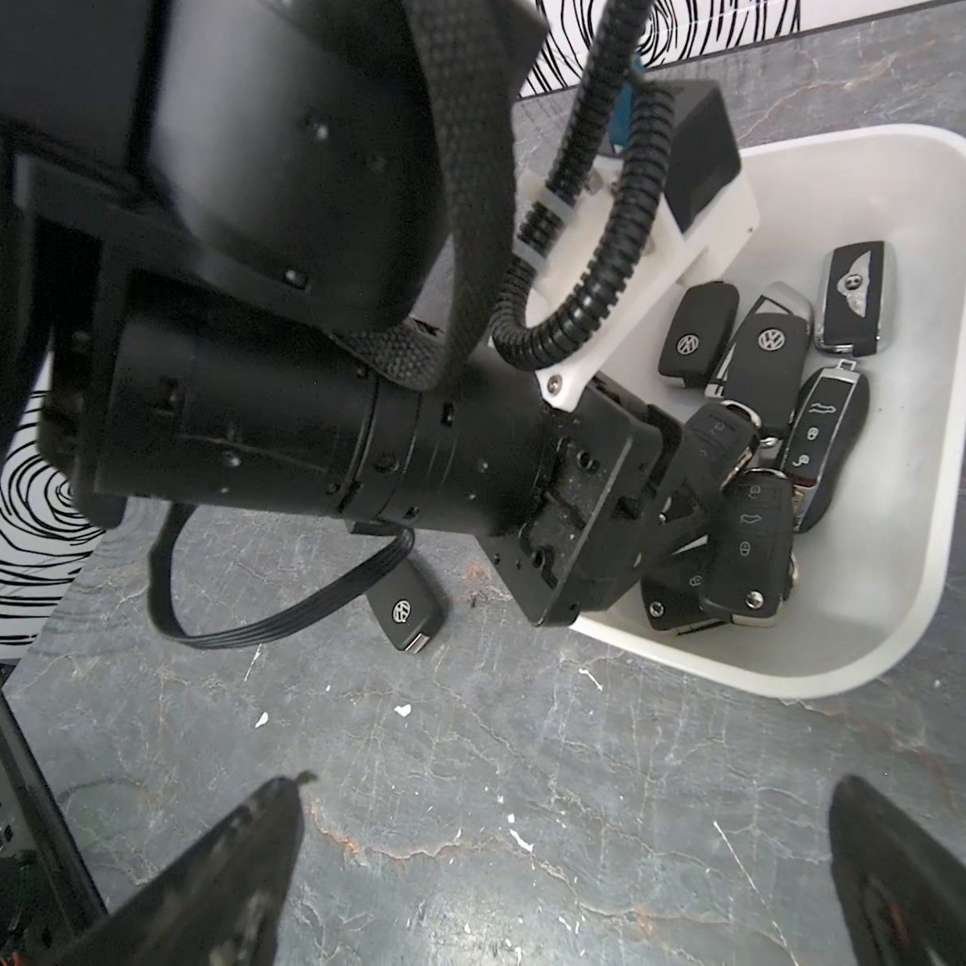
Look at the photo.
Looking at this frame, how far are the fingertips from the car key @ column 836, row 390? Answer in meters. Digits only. 0.220
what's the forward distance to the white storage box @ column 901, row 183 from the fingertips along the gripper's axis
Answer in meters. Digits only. 0.231
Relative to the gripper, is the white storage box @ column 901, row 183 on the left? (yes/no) No
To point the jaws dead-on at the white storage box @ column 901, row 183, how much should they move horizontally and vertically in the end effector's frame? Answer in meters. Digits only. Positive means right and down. (0.159, -0.091)
